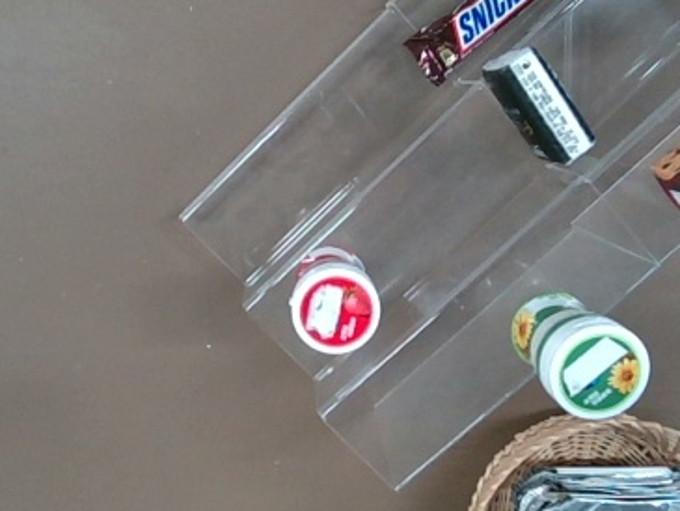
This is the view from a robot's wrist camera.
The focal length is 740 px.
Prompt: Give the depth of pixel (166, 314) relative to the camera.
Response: Roughly 60.8 centimeters.

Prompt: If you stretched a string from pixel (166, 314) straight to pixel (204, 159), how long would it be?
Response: Roughly 13.2 centimeters.

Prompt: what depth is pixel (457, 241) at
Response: Roughly 60.9 centimeters.

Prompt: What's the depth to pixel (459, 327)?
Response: Roughly 56.2 centimeters.

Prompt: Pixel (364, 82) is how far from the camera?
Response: Roughly 57.8 centimeters.

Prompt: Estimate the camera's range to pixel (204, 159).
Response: Roughly 58.6 centimeters.

